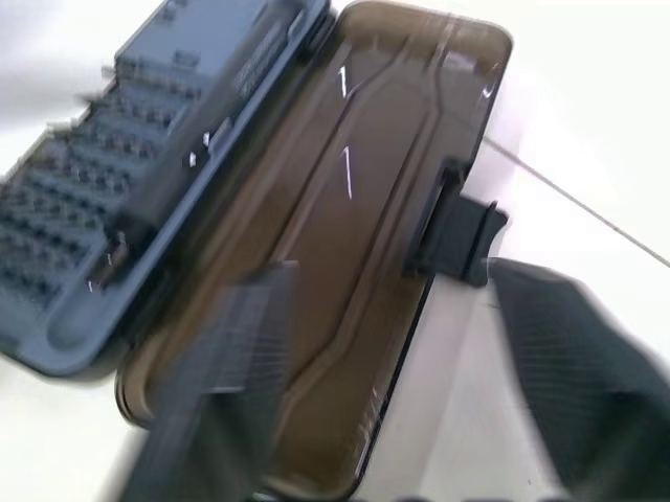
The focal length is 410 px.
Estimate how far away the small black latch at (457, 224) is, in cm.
14.2
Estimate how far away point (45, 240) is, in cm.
14.4
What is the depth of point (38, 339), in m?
0.13
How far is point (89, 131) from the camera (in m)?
0.17
